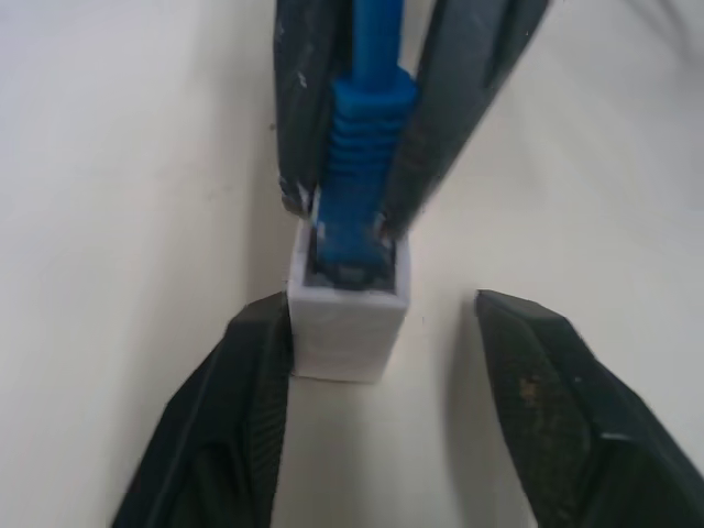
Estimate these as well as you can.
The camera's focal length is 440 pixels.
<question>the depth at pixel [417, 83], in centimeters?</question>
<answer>Approximately 5.5 cm.</answer>
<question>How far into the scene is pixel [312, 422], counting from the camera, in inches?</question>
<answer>Approximately 3.5 in.</answer>
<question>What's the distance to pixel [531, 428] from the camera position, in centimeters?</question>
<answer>Approximately 7.1 cm.</answer>
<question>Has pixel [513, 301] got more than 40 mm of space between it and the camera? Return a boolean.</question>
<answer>True</answer>
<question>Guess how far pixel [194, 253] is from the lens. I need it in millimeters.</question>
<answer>Approximately 106 mm.</answer>
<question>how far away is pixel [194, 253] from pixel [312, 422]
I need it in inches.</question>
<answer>Approximately 2.0 in.</answer>
